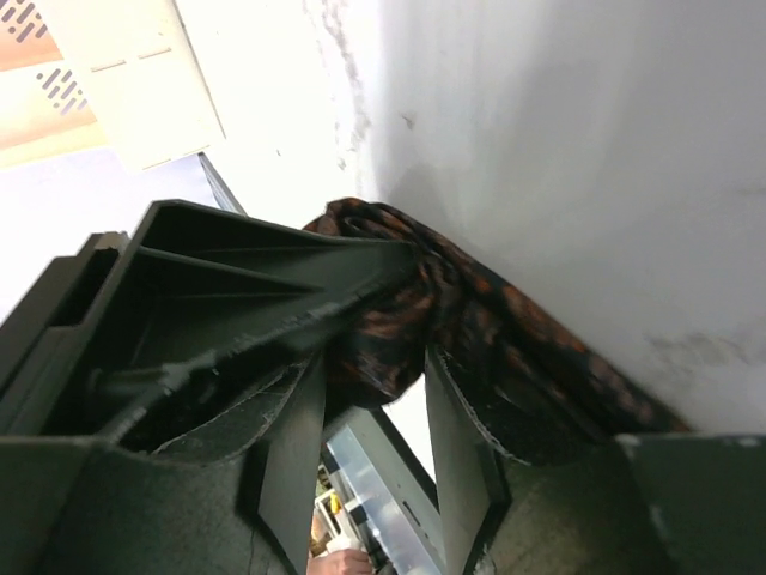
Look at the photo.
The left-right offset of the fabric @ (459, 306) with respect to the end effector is 0.025 m right.
